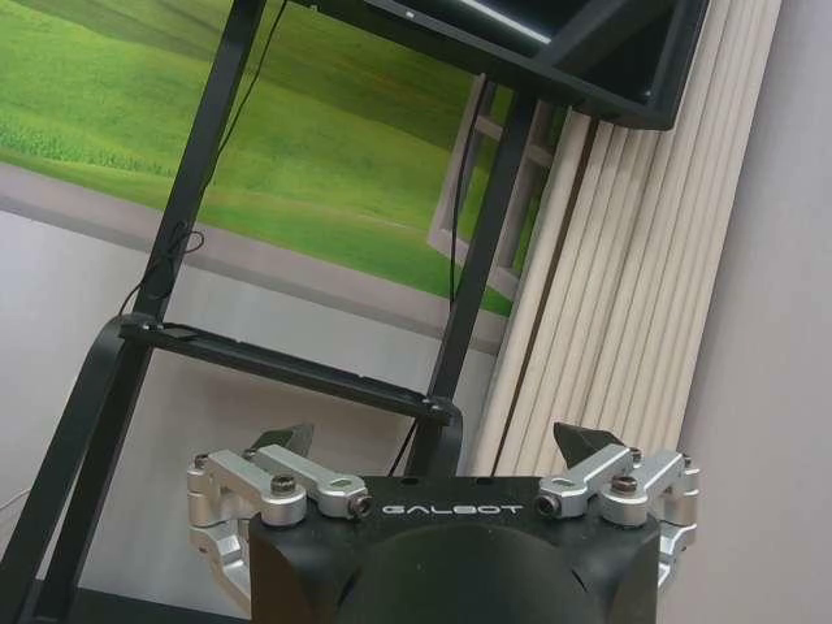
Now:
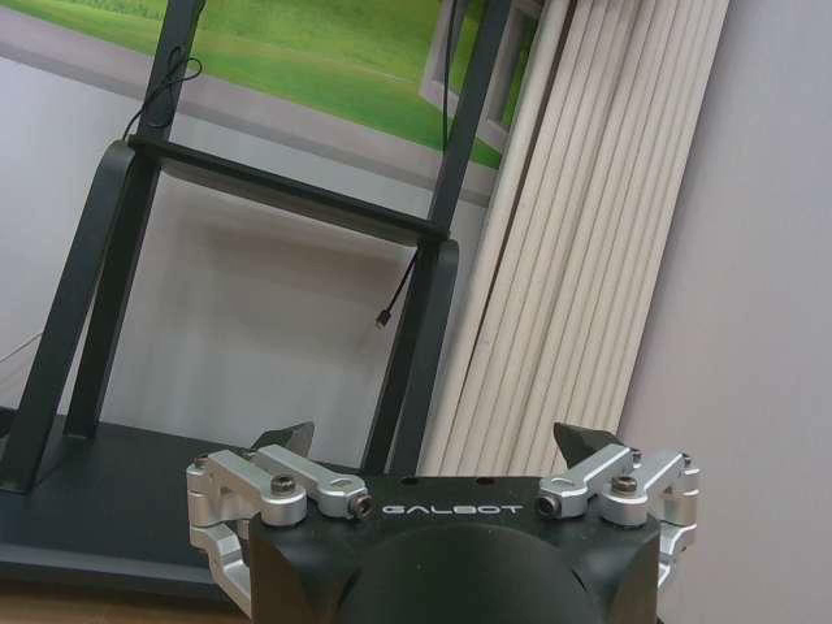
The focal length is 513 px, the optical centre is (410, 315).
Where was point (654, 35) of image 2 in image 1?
[668, 192]
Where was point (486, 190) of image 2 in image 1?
[497, 338]
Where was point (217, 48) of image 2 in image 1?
[227, 202]
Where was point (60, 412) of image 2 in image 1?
[38, 578]
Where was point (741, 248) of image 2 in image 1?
[771, 428]
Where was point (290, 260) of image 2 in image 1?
[290, 412]
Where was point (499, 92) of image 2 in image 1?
[510, 239]
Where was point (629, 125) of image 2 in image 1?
[645, 282]
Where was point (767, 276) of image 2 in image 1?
[802, 469]
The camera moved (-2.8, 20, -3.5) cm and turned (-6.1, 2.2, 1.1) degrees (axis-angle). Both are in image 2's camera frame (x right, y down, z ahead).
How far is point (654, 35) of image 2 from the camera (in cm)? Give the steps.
Same point in image 1: (668, 192)
Lens distortion: small
Corrected for the turn = (668, 192) rotated by (6.1, -2.2, -1.1) degrees = (649, 131)
Parallax in y = 131 - 35 = 96 px
Pixels from centre = 131 - 315 = -184 px
Depth = (focal length · move down - pixels from centre · move ahead) / parallax = (513 · 20 - (-184) · (-3.5)) / 96 = (10260 - 644) / 96 = 9616 / 96 = 100.2 cm
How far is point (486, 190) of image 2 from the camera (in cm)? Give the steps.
Same point in image 1: (497, 338)
Lens distortion: small
Corrected for the turn = (497, 338) rotated by (6.1, -2.2, -1.1) degrees = (477, 282)
Parallax in y = 282 - 190 = 92 px
Pixels from centre = 282 - 315 = -33 px
Depth = (focal length · move down - pixels from centre · move ahead) / parallax = (513 · 20 - (-33) · (-3.5)) / 92 = (10260 - 115.5) / 92 = 10144.5 / 92 = 110.3 cm
